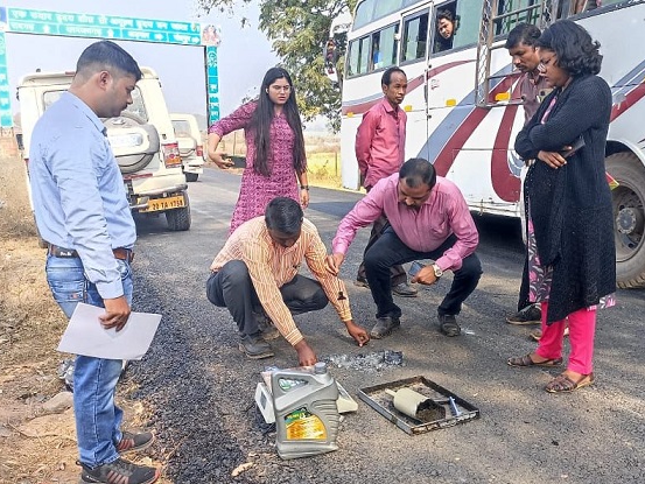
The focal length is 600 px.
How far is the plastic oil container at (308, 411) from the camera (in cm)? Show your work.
Endpoints: (304, 367), (304, 457)
Actual size: about 36.6 cm
Apparent size = 457 - 367 = 90 px
Distance = focal length * actual size / apparent size = 600 * 36.6 / 90 = 244.0 cm
